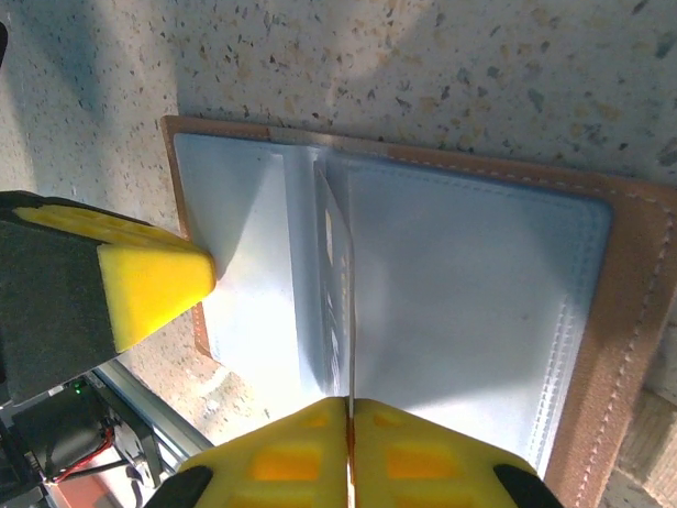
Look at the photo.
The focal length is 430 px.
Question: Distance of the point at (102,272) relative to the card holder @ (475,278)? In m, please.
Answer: about 0.106 m

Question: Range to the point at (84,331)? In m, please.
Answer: about 0.130 m

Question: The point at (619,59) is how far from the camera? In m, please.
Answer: about 0.068 m

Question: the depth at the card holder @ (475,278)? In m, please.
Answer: about 0.088 m

